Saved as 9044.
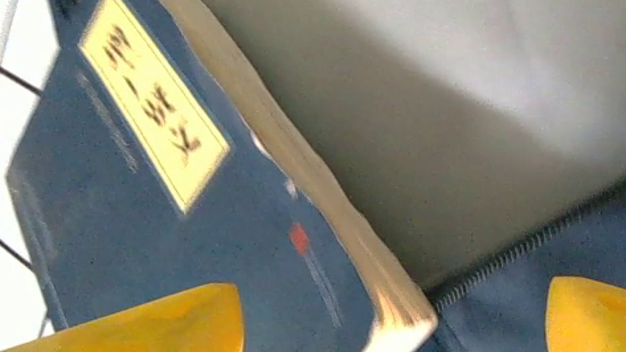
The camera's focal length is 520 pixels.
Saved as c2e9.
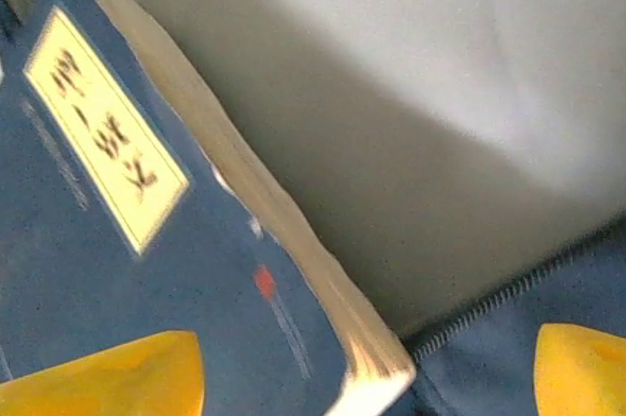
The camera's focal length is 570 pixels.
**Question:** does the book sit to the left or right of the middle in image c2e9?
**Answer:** left

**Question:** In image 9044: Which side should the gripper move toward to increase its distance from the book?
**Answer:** right

